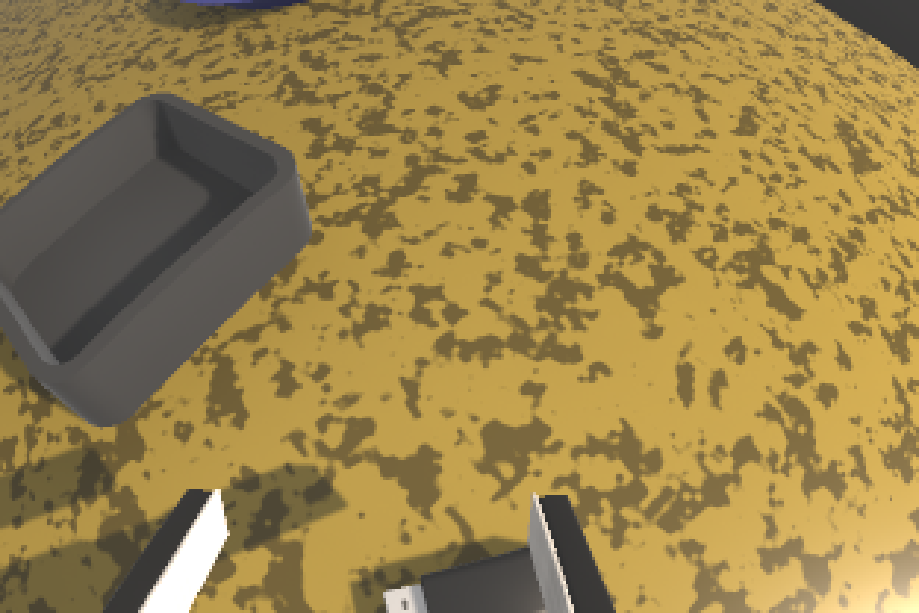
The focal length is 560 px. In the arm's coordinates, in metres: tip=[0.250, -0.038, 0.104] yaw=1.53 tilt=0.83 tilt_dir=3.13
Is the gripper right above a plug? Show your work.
Plug: at (466, 602)
Where the gripper would land if it went straight down: (391, 554)
Gap right in the picture ≈ 0.018 m
Gap up in the picture ≈ -0.013 m
Picture right, in the arm's axes = (cos(yaw), sin(yaw)) = (cos(1.53), sin(1.53)) = (0.041, 0.999)
Picture up, in the arm's axes = (-sin(yaw), cos(yaw)) = (-0.999, 0.041)
Move = gap right × picture right + gap up × picture up = 0.018 × (0.041, 0.999) + (-0.013) × (-0.999, 0.041) = (0.014, 0.017) m
Target = tip + move = (0.250, -0.038) + (0.014, 0.017) = (0.264, -0.021) m
Length of the move = √(0.014² + 0.017²) = 0.022 m
Lined up (within 0.02 m)? 0.022 ≥ 0.02, so no
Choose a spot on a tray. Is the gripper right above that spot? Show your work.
Tray: at (125, 240)
Where the gripper would land if it went straight down: (391, 554)
Gap right in the picture ≈ -0.103 m
Gap up in the picture ≈ 0.103 m
Picture right, in the arm's axes = (cos(yaw), sin(yaw)) = (cos(1.53), sin(1.53)) = (0.041, 0.999)
Picture up, in the arm's axes = (-sin(yaw), cos(yaw)) = (-0.999, 0.041)
Move = gap right × picture right + gap up × picture up = -0.103 × (0.041, 0.999) + 0.103 × (-0.999, 0.041) = (-0.107, -0.099) m
Target = tip + move = (0.250, -0.038) + (-0.107, -0.099) = (0.143, -0.137) m
Length of the move = √((-0.107)² + (-0.099)²) = 0.146 m
Lined up (within 0.02 m)? 0.146 ≥ 0.02, so no
